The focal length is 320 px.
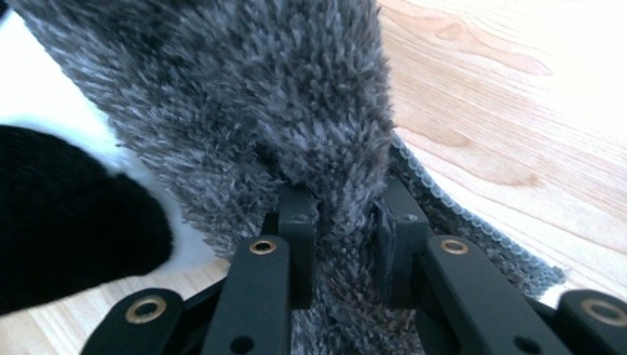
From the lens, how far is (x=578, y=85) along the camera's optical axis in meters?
0.159

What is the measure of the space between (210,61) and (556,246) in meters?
0.151

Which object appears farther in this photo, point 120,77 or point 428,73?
point 428,73

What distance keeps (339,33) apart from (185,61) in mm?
44

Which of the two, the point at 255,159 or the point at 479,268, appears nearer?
the point at 479,268

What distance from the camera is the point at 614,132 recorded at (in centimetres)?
14.8

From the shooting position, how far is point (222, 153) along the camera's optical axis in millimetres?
97

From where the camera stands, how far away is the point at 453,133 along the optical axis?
6.40 inches

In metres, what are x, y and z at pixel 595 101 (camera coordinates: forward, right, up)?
(0.155, 0.137, 0.037)

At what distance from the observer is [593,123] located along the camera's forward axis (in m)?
0.151

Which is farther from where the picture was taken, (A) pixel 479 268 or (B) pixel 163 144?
(B) pixel 163 144

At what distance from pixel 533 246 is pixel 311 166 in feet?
0.363

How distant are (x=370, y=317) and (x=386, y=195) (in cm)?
3.3

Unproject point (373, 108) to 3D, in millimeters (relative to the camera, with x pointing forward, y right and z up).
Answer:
(88, 17, 19)

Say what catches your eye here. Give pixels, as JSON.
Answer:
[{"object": "black paw", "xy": [67, 215]}]

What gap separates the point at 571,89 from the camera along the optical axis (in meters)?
0.159

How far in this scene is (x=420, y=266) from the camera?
70mm

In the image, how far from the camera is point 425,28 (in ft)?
0.630
